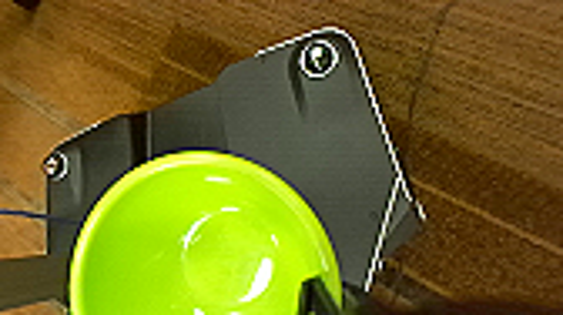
Tell me the distance from the viewpoint to point (179, 75).
=> around 84.2 centimeters
Of point (102, 162) and point (417, 102), which is a longer way from the camera?
=> point (417, 102)
Depth of point (504, 155) from the viewer?
=> around 59.1 centimeters
distance camera point (55, 192)
=> around 58.2 centimeters
